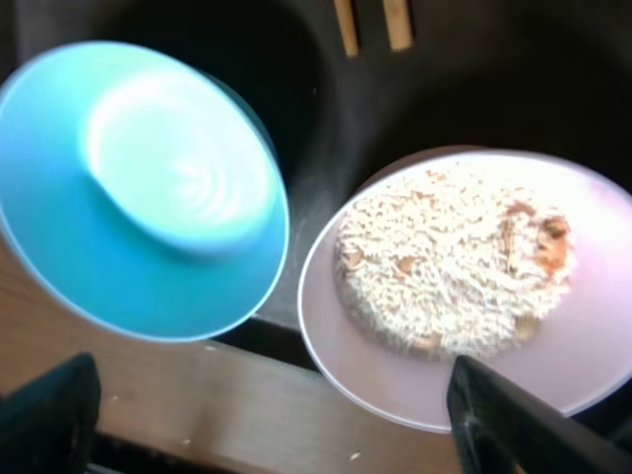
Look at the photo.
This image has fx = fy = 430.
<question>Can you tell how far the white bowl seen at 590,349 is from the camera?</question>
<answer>Roughly 6.3 inches</answer>
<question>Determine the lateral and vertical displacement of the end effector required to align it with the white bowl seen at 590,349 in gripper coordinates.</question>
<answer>Right 4.8 inches, down 1.3 inches</answer>
